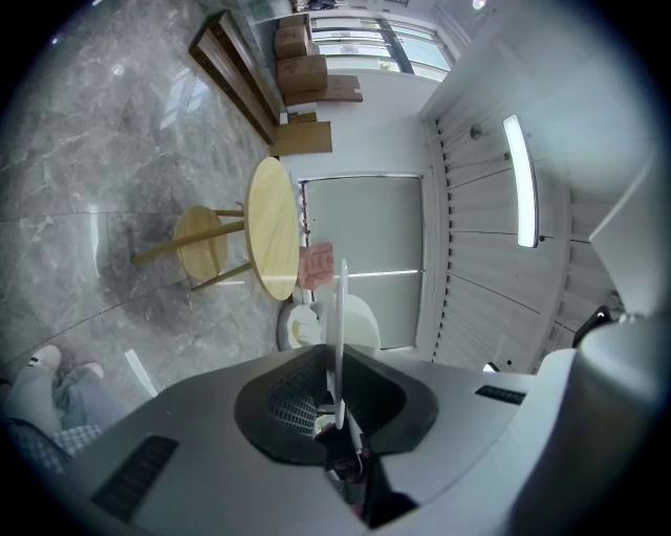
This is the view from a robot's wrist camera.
Question: I'm trying to tell which is farther from the camera, the surface at (189,320) or the table @ (272,226). Answer in a sentence.
Answer: The surface at (189,320) is the farther one.

Question: What's the range from the camera to the surface at (281,338)? Roughly is fine. Tell me briefly.
Answer: Around 2.0 m.

Question: dist the surface at (363,237) to the surface at (440,330)? Roughly is fine. Tell me briefly.
Answer: Around 2.3 m.

Question: So how far away from us is the surface at (448,273) in this picture? Roughly is fine. Tell me briefly.
Answer: About 2.4 m from the camera.

